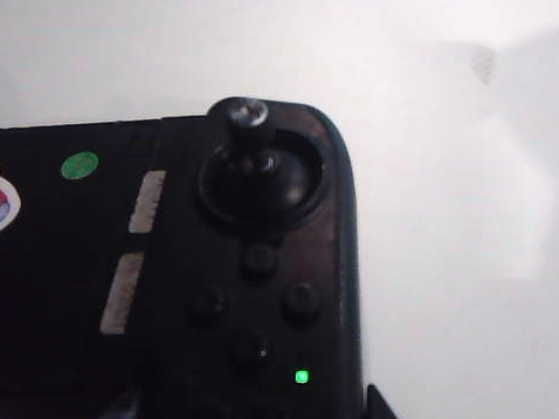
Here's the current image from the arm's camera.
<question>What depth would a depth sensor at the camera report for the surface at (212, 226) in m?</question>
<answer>Around 0.11 meters.</answer>
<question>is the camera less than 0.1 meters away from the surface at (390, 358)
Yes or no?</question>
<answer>No</answer>
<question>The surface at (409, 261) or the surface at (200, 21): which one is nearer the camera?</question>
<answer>The surface at (409, 261) is nearer the lens.</answer>
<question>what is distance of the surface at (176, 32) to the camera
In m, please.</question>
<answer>0.21 meters, roughly.</answer>
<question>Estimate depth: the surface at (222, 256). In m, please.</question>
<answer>About 0.11 meters.</answer>
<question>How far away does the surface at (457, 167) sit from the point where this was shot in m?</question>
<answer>Somewhere near 0.16 meters.</answer>
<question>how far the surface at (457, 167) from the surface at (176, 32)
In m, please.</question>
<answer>About 0.12 meters apart.</answer>
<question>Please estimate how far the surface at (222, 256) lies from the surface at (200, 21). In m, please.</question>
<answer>0.13 meters or so.</answer>
